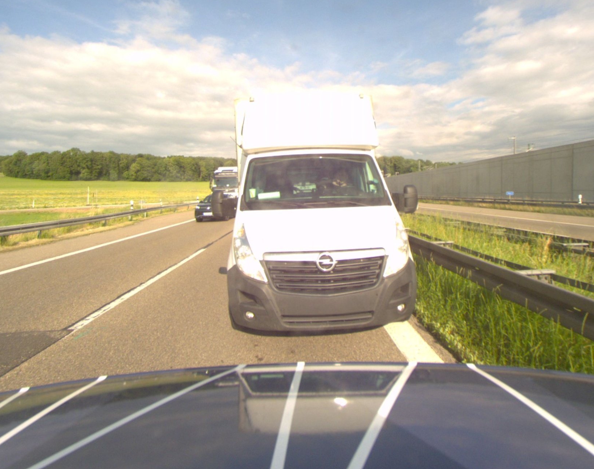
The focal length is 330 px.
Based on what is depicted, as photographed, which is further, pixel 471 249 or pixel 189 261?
pixel 189 261

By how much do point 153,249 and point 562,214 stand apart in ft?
84.4

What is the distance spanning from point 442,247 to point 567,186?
32927 millimetres

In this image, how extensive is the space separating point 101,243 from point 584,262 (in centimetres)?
1417

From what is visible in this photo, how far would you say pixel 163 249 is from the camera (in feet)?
35.4

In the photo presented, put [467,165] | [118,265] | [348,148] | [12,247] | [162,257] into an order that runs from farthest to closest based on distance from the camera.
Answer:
1. [467,165]
2. [12,247]
3. [162,257]
4. [118,265]
5. [348,148]

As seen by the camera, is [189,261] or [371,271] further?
[189,261]

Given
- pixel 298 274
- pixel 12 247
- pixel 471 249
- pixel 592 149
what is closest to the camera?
pixel 298 274

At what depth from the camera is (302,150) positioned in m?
4.14

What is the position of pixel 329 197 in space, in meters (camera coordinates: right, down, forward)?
(0.50, -0.57, 4.95)

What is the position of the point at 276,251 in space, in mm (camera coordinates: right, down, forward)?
(-189, 153, 3199)

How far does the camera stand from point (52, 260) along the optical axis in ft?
31.7

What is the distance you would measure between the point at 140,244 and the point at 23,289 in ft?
17.7

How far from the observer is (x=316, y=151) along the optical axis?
190 inches

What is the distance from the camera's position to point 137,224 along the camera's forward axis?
67.5ft

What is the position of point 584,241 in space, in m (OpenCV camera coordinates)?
(9.54, 0.19, 10.90)

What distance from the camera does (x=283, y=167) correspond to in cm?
426

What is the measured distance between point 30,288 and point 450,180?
54.8 meters

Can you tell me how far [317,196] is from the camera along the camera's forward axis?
197 inches

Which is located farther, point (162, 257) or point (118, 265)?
point (162, 257)

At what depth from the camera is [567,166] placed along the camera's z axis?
2915cm

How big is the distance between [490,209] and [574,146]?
31.1ft

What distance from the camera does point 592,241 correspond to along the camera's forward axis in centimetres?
1076
